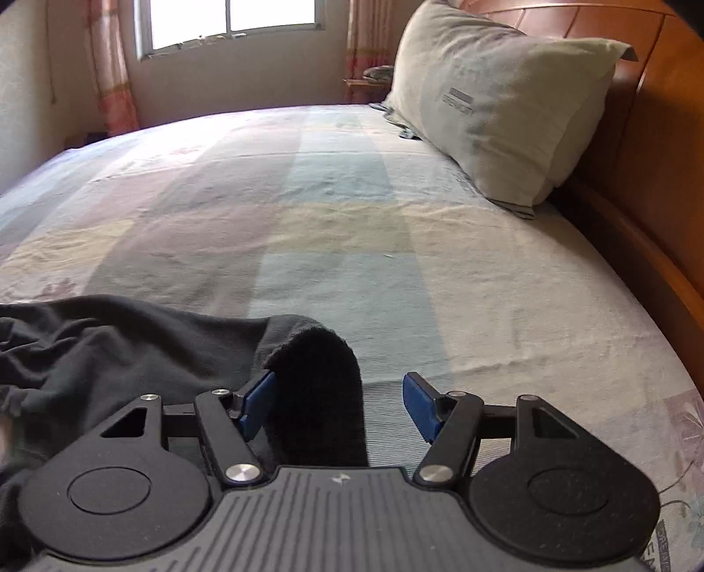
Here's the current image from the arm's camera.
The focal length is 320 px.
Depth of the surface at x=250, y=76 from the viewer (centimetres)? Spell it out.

One hundred eighty-five centimetres.

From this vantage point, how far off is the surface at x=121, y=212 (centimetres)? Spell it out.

Forty-seven centimetres.

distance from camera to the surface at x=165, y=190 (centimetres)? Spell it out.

Fifty-two centimetres.

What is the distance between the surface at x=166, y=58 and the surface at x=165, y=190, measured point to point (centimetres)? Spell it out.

Two hundred eighteen centimetres.

